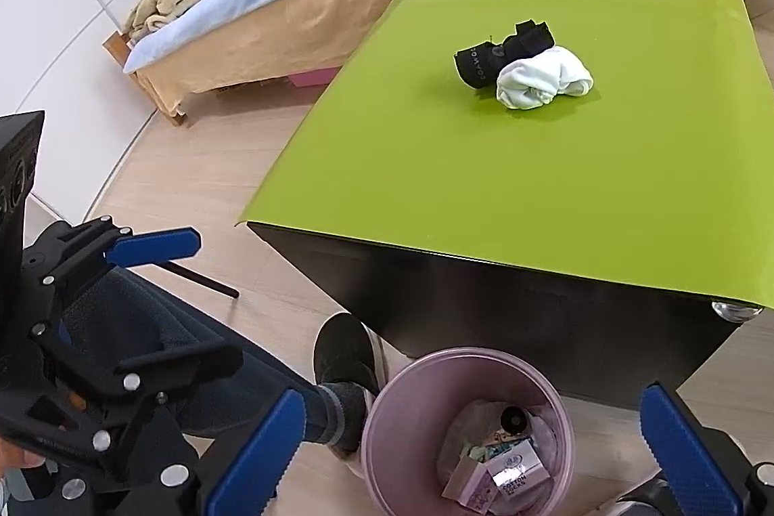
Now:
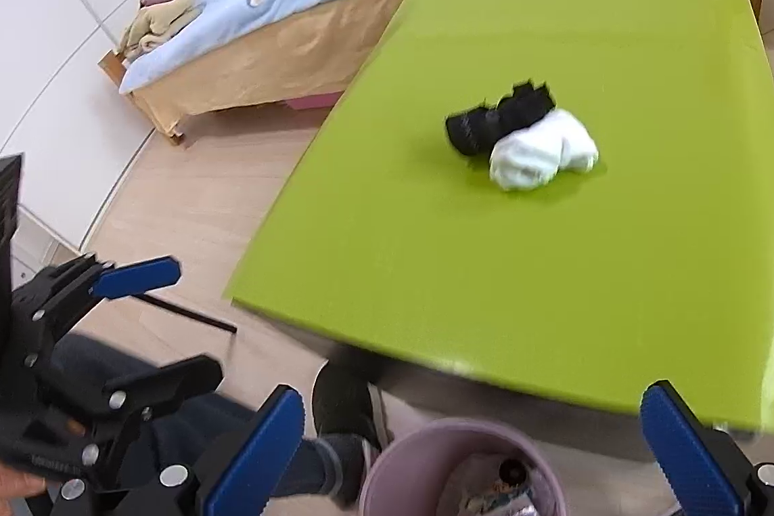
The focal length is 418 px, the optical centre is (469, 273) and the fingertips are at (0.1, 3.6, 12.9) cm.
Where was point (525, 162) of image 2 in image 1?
[528, 81]
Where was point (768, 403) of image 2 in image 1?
[764, 292]
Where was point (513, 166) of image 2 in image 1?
[517, 86]
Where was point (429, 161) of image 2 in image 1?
[439, 94]
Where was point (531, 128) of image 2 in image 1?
[533, 57]
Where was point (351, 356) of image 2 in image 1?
[361, 278]
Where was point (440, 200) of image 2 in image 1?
[449, 123]
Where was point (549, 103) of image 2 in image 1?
[549, 39]
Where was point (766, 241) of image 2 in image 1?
[749, 160]
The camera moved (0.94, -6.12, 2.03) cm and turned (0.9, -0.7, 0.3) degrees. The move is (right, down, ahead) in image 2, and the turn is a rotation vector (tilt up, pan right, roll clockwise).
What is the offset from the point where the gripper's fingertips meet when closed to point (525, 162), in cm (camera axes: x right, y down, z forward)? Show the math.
Same point in image 1: (528, 81)
Lens distortion: too large to triangulate
Depth ≈ 25.2 cm
Right of the camera ≈ 3.5 cm
Down from the camera ≈ -6.9 cm
Offset = (right, down, depth) − fingertips = (3.5, -6.9, 25.2) − (0.1, 3.6, 12.9) = (3.4, -10.5, 12.3) cm
Between the fingers? no
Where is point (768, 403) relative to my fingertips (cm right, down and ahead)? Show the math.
Same point in image 1: (764, 292)
Lens distortion: too large to triangulate
Depth ≈ 17.9 cm
Right of the camera ≈ 16.6 cm
Down from the camera ≈ 7.2 cm
Offset = (right, down, depth) − fingertips = (16.6, 7.2, 17.9) − (0.1, 3.6, 12.9) = (16.5, 3.6, 5.0) cm
Between the fingers? no
